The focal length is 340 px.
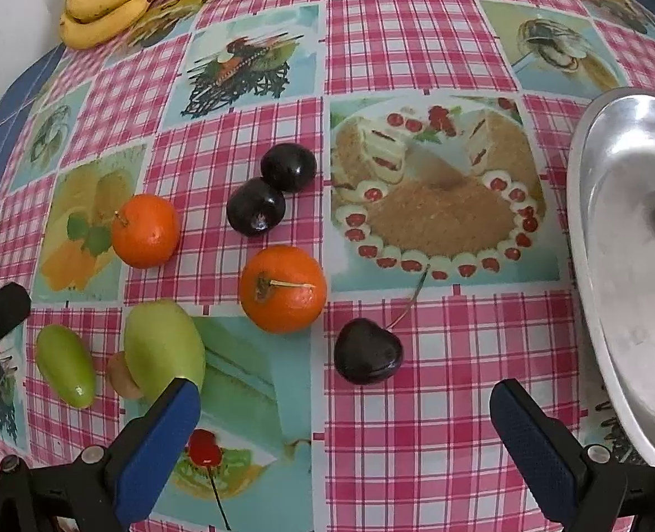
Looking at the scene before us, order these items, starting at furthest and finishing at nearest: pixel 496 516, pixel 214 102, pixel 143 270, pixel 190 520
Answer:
pixel 214 102 → pixel 143 270 → pixel 190 520 → pixel 496 516

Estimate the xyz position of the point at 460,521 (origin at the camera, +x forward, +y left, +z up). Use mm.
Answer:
(113, -59, -114)

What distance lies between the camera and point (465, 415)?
0.128m

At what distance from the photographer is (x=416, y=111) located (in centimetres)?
17.4

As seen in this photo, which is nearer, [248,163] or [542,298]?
[542,298]

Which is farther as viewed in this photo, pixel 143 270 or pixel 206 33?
pixel 206 33

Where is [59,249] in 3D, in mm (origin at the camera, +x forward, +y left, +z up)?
(201, 205, 16)

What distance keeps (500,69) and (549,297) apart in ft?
0.494

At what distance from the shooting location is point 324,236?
16.3 centimetres

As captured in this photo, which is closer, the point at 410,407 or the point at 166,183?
the point at 410,407

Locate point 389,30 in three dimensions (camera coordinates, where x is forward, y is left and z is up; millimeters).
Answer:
(198, -42, 168)

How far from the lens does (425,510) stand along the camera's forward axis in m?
0.118

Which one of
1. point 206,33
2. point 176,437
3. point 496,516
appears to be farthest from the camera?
point 206,33

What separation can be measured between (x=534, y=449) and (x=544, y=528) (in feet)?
0.318

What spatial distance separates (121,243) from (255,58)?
0.527ft

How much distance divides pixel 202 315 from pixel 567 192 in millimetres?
180

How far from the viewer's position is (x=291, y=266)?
131mm

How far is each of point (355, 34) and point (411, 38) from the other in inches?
1.57

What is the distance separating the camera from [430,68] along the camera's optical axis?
0.601 ft

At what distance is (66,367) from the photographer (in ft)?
0.462

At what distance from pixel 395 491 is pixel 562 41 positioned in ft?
1.047

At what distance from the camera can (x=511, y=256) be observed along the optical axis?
0.473ft

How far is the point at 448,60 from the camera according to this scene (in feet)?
0.602
